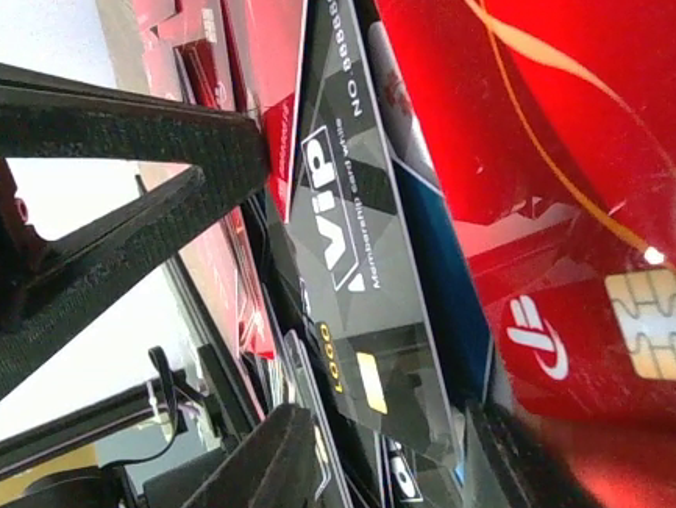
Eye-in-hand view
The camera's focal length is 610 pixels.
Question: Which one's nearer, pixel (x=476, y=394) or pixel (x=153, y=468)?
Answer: Pixel (x=476, y=394)

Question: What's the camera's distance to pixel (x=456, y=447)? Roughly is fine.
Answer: 0.09 meters

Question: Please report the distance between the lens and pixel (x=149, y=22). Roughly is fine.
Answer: 0.23 meters

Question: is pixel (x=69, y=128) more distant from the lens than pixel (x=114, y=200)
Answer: No

